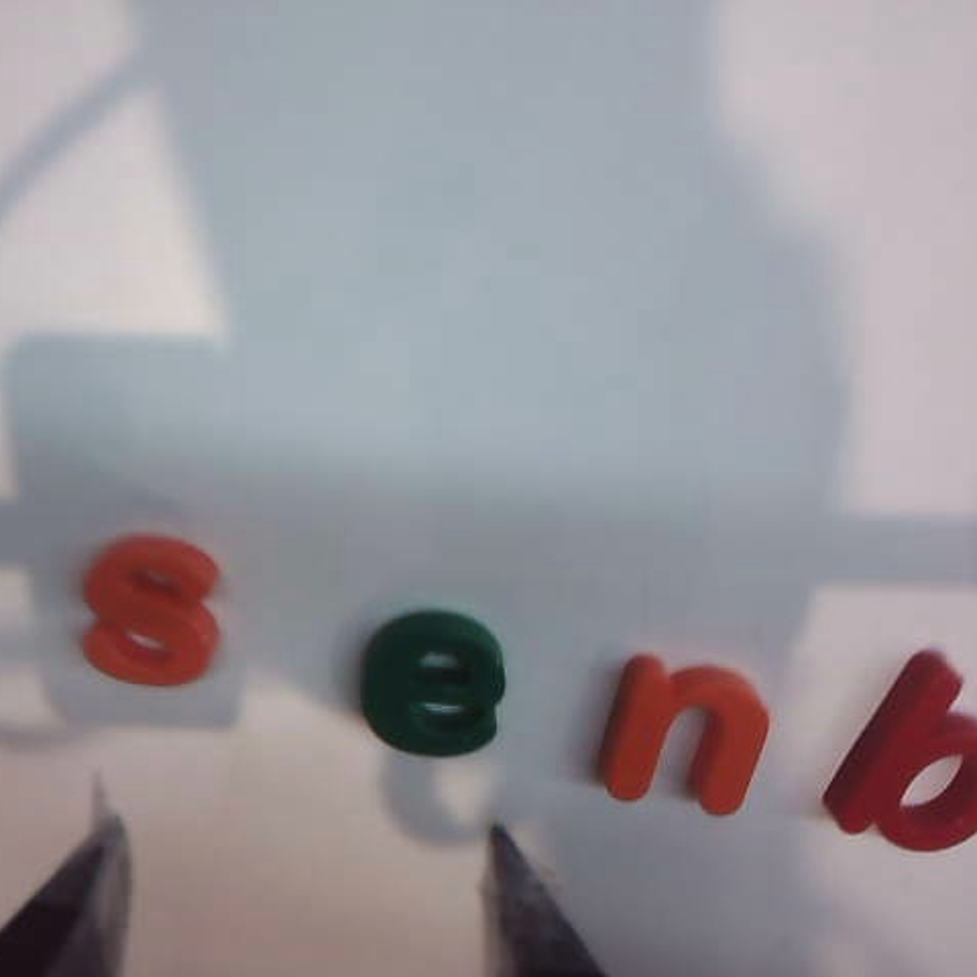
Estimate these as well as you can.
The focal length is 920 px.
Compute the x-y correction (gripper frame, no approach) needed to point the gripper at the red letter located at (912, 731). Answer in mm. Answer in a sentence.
It's 88 mm to the right and 25 mm down in the gripper's frame.
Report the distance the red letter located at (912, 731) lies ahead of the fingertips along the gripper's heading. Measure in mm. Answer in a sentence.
The forward offset of the red letter located at (912, 731) from the gripper's fingertips along the approach axis is 41 mm.
